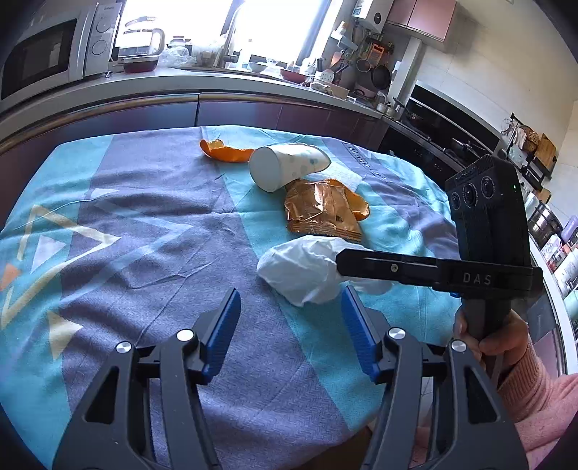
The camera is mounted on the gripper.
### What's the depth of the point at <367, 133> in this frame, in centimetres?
Its depth is about 140.8 cm.

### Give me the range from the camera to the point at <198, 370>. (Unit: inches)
2.4 in, roughly.

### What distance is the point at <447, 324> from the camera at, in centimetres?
Somewhere near 19.2 cm.

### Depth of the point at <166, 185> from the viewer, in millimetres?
The camera is 213 mm from the point at <166, 185>.

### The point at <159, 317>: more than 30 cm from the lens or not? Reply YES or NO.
NO

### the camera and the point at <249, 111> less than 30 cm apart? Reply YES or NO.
NO

